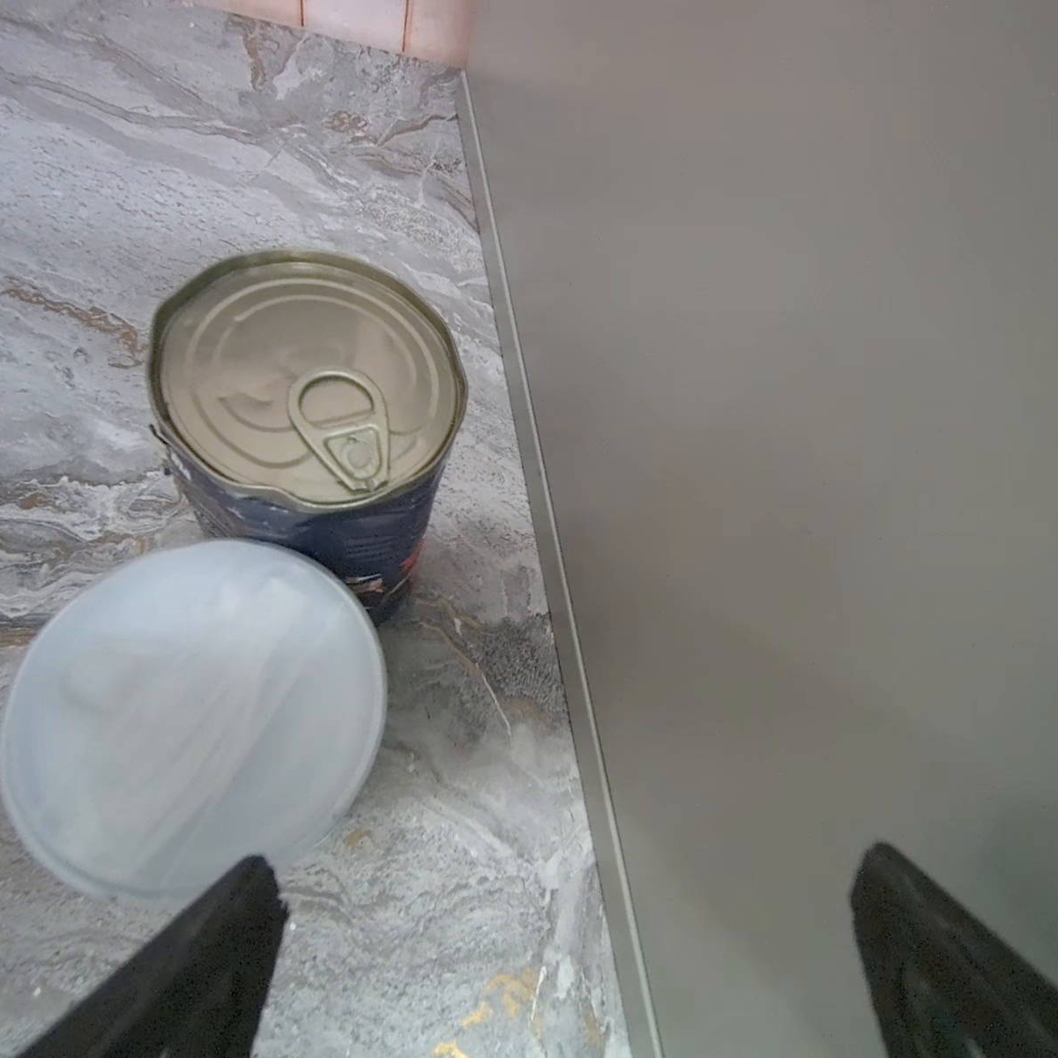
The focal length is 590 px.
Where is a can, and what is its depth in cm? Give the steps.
Position in the image: (302, 365)
Opposite edges: (255, 538), (342, 256)
Size in the image = √((342 − 255)² + (538 − 256)²) = 295 px
True size ≈ 7.6 cm
Distance = focal length × true size / size in the image = 590 × 7.6 / 295 = 15.2 cm
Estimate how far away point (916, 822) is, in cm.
10.8
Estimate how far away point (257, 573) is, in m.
0.146
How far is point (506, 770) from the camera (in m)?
0.231
